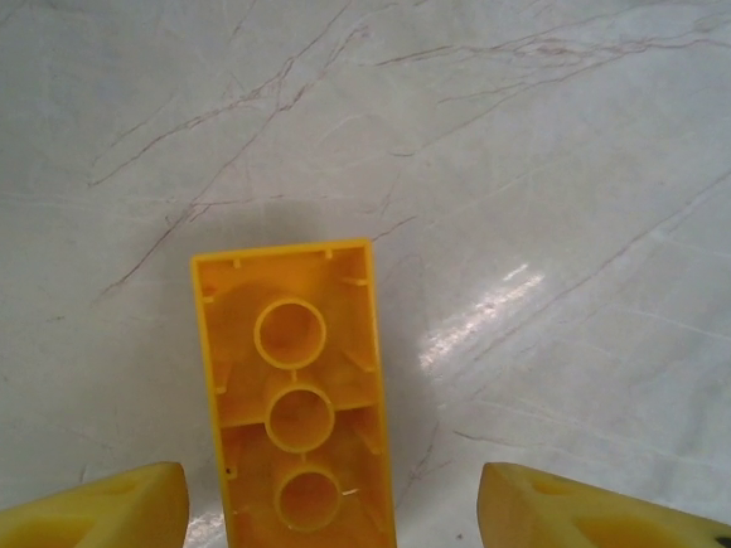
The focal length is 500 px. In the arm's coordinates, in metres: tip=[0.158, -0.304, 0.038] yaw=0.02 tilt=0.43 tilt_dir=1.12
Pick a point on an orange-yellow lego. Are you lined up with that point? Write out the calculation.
Orange-yellow lego: pixel (295, 416)
Spot straight below the gripper: (329, 482)
Gap right in the image ≈ -0.006 m
Gap up in the image ≈ 0.013 m
Image right, in the arm's axes = (cos(yaw), sin(yaw)) = (cos(0.02), sin(0.02)) = (1.000, 0.020)
Image up, in the arm's axes = (-sin(yaw), cos(yaw)) = (-0.020, 1.000)
Move = gap right * image right + gap up * image up = -0.006 * (1.000, 0.020) + 0.013 * (-0.020, 1.000) = (-0.006, 0.013) m
New position = tip + move = (0.158, -0.304) + (-0.006, 0.013) = (0.152, -0.291) m
Distance to move = sqrt((-0.006)^2 + 0.013^2) = 0.014 m
Lined up (within 0.02 m)? 0.014 < 0.02, so yes
